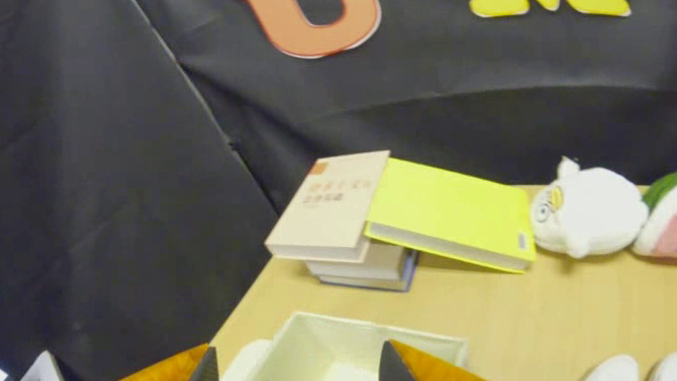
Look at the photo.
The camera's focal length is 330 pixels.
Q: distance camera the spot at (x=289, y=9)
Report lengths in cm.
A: 59.4 centimeters
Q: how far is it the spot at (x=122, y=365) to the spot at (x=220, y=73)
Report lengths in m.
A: 0.956 meters
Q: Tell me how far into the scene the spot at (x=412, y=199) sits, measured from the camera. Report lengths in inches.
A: 19.1 inches
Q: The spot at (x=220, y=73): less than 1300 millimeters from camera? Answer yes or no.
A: yes
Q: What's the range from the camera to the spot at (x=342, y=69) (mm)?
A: 653 millimeters
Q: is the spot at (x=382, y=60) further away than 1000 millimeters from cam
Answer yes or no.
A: no
